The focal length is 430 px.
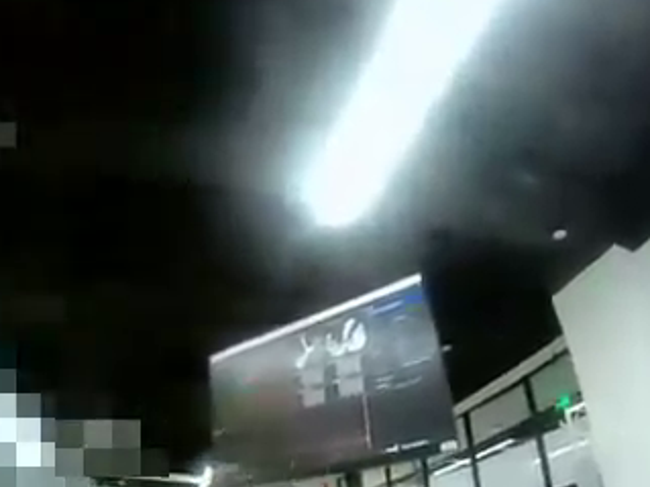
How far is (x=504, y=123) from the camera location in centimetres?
202.0

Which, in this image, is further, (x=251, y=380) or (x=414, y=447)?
(x=251, y=380)

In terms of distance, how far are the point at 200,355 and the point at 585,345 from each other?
9.792 ft

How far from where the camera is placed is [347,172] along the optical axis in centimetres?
194.1

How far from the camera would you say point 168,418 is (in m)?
4.155

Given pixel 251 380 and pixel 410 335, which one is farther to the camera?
pixel 251 380

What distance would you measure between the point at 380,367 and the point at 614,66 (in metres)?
1.991

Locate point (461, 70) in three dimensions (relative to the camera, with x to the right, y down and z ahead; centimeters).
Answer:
(61.4, -82.8, 182.1)

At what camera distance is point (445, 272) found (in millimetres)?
2859

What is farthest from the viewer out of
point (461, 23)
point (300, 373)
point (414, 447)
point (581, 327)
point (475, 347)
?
point (475, 347)

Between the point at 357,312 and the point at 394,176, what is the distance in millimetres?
1511

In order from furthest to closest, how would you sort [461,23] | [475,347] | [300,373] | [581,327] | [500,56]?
[475,347] > [581,327] > [500,56] > [461,23] > [300,373]

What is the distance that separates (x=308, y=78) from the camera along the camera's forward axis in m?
1.858

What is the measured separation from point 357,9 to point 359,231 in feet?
4.345

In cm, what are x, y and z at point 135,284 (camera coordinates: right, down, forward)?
(-129.4, 23.7, 274.7)

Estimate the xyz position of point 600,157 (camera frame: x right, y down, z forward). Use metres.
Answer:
(1.564, -0.577, 2.106)

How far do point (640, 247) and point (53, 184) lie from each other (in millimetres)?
3754

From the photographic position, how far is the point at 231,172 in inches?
87.29

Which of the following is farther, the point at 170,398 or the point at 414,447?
the point at 170,398

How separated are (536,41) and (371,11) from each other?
2.493 ft

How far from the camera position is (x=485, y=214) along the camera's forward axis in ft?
8.136

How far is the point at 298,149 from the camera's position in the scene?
7.030 feet

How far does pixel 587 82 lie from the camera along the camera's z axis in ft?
5.832
